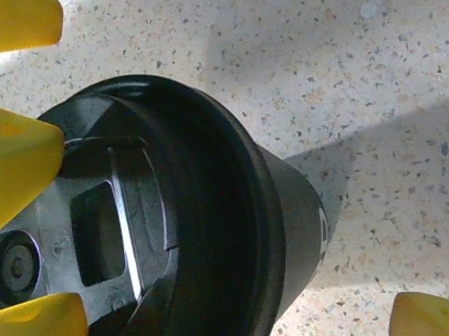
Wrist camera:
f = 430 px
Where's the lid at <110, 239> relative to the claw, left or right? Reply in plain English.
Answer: To grasp the lid at <110, 239>, the jaws have to slide left.
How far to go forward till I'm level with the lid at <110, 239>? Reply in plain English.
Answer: To be level with the lid at <110, 239>, the gripper must still advance 1.0 cm.
